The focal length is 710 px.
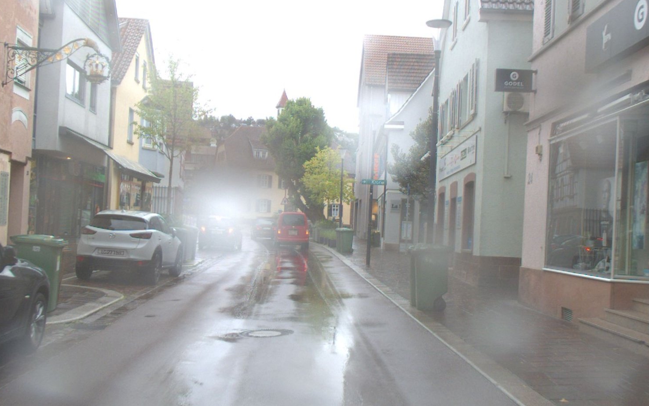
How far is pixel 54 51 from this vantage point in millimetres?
22536

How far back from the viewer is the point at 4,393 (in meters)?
5.99

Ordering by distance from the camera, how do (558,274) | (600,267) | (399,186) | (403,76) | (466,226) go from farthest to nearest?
(403,76) → (399,186) → (466,226) → (558,274) → (600,267)

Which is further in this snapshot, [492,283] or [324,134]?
[324,134]

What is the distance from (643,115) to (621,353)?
3382mm

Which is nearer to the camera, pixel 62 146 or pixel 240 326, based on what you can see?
pixel 240 326

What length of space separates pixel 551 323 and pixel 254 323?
4.33 meters

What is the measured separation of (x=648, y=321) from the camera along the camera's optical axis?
8.62 m

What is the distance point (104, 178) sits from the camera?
1145 inches

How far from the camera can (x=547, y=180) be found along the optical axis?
12.9 metres

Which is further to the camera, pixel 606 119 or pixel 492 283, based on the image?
pixel 492 283

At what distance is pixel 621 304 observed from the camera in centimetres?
966

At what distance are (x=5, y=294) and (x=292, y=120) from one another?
1901 inches

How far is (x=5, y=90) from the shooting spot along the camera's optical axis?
1933cm

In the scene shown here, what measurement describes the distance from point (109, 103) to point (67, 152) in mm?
5617

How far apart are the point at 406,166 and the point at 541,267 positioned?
67.6 feet

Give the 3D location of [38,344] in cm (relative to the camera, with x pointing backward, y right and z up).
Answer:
(-769, -313, -147)

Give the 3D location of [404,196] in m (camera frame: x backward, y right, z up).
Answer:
(-37.87, 4.25, 0.35)

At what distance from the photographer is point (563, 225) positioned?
494 inches

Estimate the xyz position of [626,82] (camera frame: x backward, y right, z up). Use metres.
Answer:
(-9.73, 4.10, 1.55)

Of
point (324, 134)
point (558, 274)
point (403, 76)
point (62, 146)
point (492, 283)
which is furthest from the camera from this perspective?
point (324, 134)

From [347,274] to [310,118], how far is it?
36.4 meters

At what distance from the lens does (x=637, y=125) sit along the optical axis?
10562 millimetres
